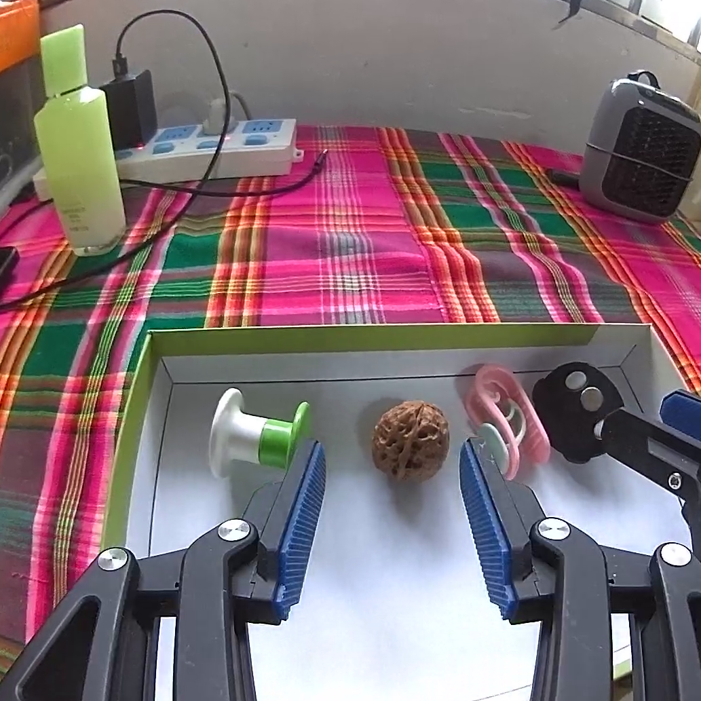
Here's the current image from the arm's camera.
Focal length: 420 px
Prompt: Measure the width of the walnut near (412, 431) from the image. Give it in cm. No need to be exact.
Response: That'd be about 3 centimetres.

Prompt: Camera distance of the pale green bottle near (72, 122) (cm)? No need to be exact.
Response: Approximately 17 centimetres.

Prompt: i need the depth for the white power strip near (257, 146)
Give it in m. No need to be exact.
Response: About 0.30 metres from the camera.

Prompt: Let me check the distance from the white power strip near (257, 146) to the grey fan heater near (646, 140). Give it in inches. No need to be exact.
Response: The distance is about 13 inches.

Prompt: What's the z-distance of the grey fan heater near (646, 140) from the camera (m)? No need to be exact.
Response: I'd estimate 0.29 metres.

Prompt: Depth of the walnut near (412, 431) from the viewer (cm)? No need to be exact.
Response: Somewhere near 14 centimetres.

